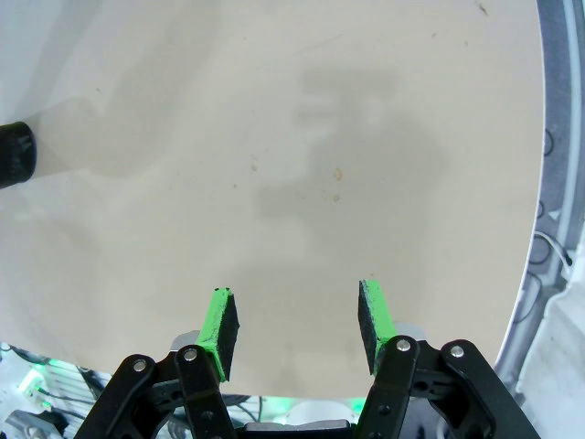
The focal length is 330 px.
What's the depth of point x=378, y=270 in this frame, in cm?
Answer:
Around 33.2 centimetres.
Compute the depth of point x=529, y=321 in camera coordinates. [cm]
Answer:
Around 124.5 centimetres.
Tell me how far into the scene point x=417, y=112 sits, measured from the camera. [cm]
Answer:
Around 27.9 centimetres.
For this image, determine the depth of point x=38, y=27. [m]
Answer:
Around 0.263 metres.
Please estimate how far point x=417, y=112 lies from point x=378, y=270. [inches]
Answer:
Around 6.3 inches.
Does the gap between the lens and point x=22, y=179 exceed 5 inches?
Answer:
Yes.
